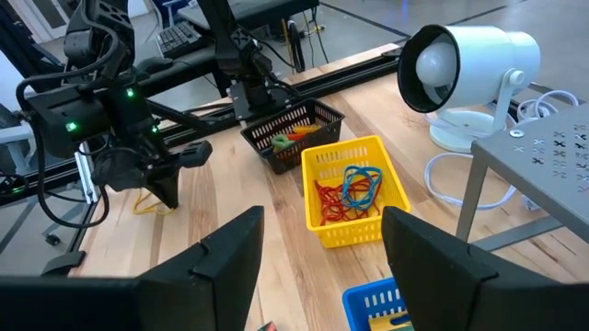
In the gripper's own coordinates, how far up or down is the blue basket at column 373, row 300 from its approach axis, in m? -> Move the gripper 0.152 m down.
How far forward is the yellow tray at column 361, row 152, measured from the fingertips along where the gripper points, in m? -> About 0.325 m along the axis.
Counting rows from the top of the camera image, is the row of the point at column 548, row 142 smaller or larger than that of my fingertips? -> The row number is smaller for the point at column 548, row 142.
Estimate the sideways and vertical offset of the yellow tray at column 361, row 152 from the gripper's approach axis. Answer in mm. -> It's 87 mm to the right and 80 mm down.
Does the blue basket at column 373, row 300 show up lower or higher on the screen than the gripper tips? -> In the photo, the blue basket at column 373, row 300 appears lower than the gripper tips.
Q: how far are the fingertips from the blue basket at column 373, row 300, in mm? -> Distance is 200 mm.
